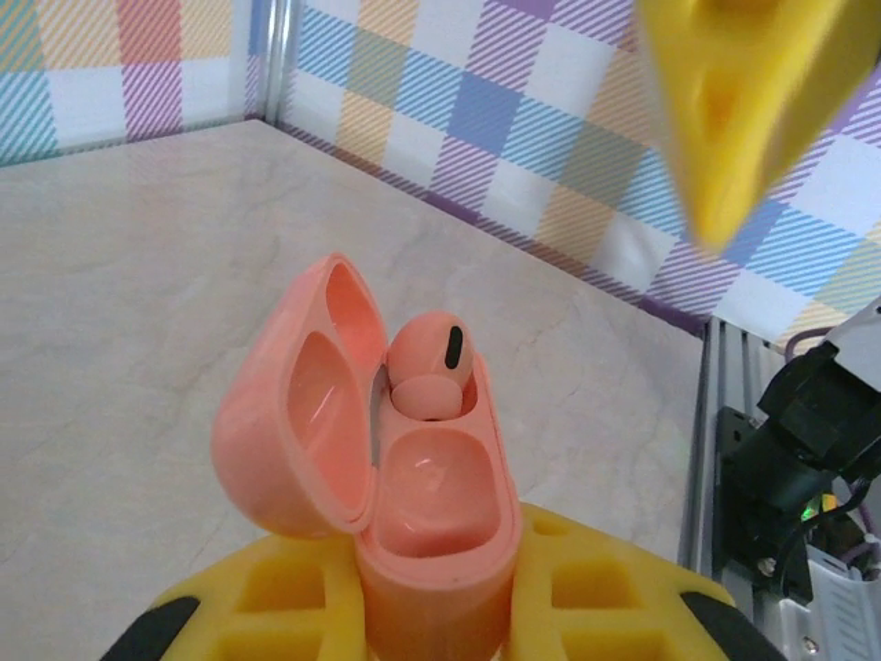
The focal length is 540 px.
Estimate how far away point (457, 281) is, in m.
0.608
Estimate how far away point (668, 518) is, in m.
0.416
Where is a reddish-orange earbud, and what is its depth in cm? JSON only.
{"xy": [430, 351], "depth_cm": 8.9}
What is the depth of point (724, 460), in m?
0.476
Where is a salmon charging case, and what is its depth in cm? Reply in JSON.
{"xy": [317, 379], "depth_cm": 7.2}
